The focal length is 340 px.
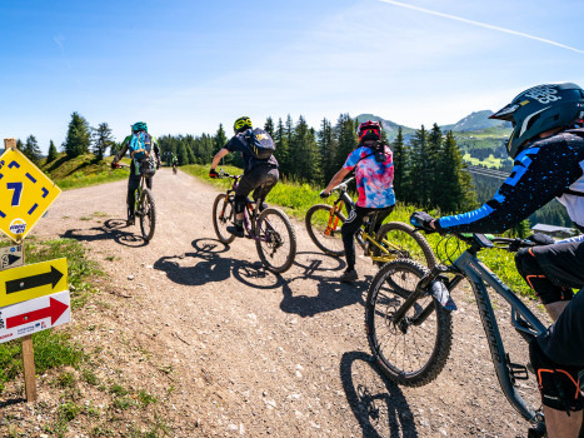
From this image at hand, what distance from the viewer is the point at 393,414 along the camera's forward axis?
4.36 meters

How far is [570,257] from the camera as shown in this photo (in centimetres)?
403

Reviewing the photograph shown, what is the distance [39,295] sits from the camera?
3.03 meters

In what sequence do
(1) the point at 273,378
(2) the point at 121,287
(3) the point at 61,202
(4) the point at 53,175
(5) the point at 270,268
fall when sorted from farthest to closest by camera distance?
(4) the point at 53,175
(3) the point at 61,202
(5) the point at 270,268
(2) the point at 121,287
(1) the point at 273,378

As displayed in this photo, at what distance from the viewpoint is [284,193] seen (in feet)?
55.3

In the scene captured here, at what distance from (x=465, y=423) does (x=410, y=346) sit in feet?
2.75

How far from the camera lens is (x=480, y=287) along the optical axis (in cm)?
420

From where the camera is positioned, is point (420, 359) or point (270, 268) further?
point (270, 268)

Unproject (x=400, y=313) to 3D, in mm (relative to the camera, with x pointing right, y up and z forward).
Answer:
(1209, -1125, 4852)

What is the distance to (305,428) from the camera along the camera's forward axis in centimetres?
398

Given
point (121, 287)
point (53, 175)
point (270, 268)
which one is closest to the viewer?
point (121, 287)

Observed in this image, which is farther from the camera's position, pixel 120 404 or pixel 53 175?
pixel 53 175

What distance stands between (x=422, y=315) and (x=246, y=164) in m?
4.59

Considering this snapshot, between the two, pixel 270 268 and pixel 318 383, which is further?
pixel 270 268

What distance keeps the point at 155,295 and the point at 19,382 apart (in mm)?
2641

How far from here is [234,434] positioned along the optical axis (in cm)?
369

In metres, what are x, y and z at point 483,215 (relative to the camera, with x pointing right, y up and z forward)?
(1.57, 0.07, 3.52)

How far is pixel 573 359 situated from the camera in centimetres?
333

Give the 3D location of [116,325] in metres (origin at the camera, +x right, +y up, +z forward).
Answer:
(-2.57, -1.54, 4.61)

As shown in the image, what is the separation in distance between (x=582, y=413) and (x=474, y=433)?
3.56 feet

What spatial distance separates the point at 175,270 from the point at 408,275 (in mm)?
4366

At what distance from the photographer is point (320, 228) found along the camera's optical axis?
944cm

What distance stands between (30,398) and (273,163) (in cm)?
600
